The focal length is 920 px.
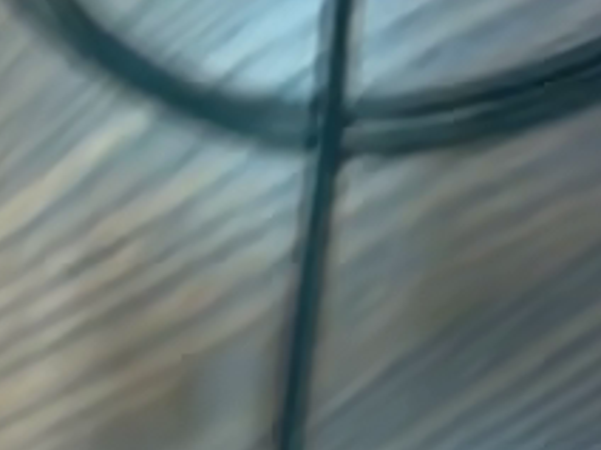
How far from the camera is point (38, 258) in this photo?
0.205 metres

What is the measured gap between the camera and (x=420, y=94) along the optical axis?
0.193 m

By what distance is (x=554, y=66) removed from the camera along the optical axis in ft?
0.626

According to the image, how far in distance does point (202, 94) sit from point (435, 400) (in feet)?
0.261

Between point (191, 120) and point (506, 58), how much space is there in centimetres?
6.3

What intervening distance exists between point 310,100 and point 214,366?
0.061 m

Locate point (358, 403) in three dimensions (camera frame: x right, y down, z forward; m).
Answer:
(0.011, 0.037, 0.201)

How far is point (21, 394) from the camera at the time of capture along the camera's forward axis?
0.208 metres

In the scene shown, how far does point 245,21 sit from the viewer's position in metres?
0.195

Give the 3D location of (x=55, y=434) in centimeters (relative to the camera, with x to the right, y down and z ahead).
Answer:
(-5.7, 4.9, 20.8)

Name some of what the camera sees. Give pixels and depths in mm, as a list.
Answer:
- charger [313,315]: 200 mm

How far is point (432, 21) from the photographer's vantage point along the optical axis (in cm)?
19.2

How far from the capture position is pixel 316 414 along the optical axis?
0.663 feet

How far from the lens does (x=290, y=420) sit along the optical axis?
0.203m

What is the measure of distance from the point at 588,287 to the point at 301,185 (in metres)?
0.058
